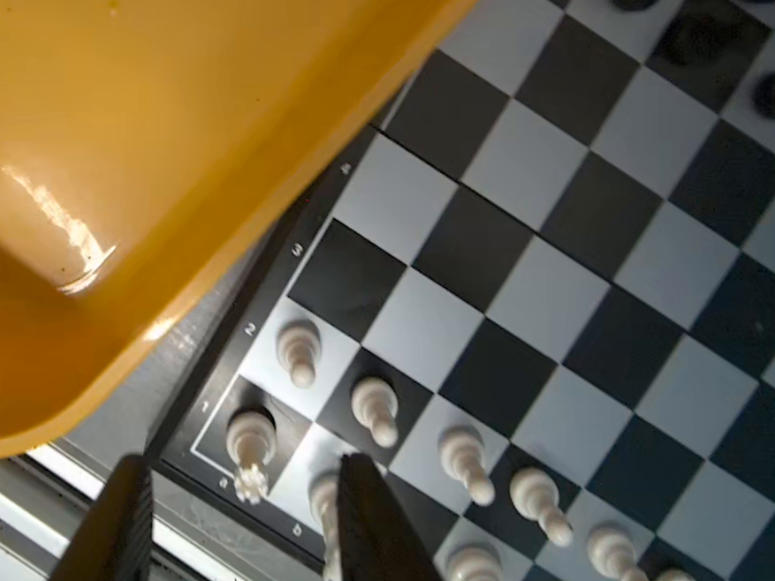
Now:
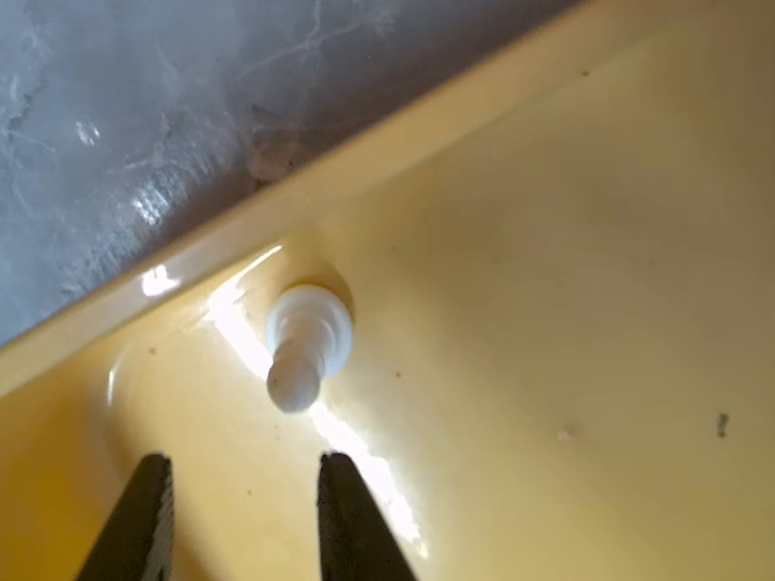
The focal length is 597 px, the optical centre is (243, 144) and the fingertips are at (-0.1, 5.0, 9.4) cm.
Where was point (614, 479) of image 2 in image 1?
[145, 26]
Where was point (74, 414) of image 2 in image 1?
out of view
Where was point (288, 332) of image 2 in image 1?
out of view
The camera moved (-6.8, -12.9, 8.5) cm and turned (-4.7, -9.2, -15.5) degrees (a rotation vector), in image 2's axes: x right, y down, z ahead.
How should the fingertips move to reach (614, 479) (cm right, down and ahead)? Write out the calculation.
Match in image 1: (145, 26)
Lens distortion: small
Without the rotation = (145, 26) rotated by (4.7, 9.2, 15.5) degrees = (282, -33)
Shift in y = -33 - 479 = -512 px
Pixels from centre = -33 - 144 = -177 px
Depth = (focal length · move down - pixels from centre · move ahead) / shift = (597 · (-12.9) - (-177) · 8.5) / (-512) = (-7701.3 - (-1504.5)) / (-512) = -6196.8 / (-512) = 12.1 cm
Right of the camera ≈ 7.5 cm
Down from the camera ≈ 6.4 cm
Offset = (right, down, depth) - fingertips = (7.5, 6.4, 12.1) - (-0.1, 5.0, 9.4) = (7.6, 1.4, 2.7) cm
If I closed now, would that point be between the fingertips? no
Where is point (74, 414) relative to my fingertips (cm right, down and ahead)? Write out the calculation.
Match in image 1: out of view, so can't triangulate
Depth ≈ 14.7 cm
Right of the camera ≈ -4.2 cm
Down from the camera ≈ 6.2 cm
Offset = (right, down, depth) - fingertips = (-4.2, 6.2, 14.7) - (-0.1, 5.0, 9.4) = (-4.1, 1.2, 5.3) cm
If I closed now, would that point be between the fingertips? no
